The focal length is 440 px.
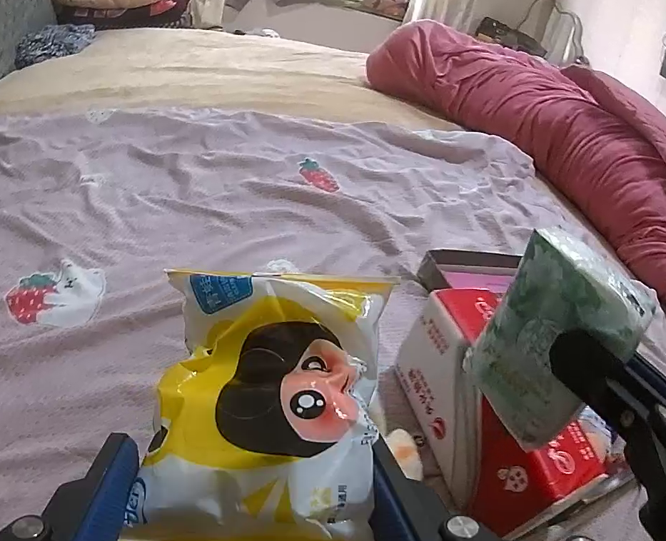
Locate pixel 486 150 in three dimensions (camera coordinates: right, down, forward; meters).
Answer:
(0.331, -0.256, 0.867)

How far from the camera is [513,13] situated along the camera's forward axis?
3.013m

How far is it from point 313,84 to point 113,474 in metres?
1.173

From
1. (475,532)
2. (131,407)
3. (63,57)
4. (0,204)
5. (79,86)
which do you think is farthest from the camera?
(63,57)

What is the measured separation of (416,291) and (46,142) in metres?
0.543

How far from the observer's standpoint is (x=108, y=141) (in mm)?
562

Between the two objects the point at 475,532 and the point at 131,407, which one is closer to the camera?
the point at 475,532

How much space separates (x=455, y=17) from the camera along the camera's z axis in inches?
114.68

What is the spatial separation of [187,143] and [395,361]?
0.439m

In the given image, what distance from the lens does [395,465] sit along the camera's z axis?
97 mm

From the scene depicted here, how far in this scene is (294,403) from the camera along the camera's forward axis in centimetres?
10.4

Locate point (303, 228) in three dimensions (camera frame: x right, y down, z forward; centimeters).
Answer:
(-3.3, -4.9, 50.8)

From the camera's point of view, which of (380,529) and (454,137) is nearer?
(380,529)

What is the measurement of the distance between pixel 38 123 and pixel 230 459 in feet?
2.273

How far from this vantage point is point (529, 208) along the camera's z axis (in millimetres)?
769

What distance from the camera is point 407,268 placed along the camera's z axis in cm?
47.7

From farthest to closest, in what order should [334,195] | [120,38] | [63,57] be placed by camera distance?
[120,38]
[63,57]
[334,195]

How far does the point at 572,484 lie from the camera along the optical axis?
21.4 cm

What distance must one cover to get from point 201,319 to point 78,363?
208mm

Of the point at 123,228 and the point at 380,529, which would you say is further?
the point at 123,228

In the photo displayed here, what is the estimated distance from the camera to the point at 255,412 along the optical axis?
101mm

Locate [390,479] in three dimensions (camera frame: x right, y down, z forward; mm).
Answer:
(15, 47, 92)

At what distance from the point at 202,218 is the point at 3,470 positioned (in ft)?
1.122
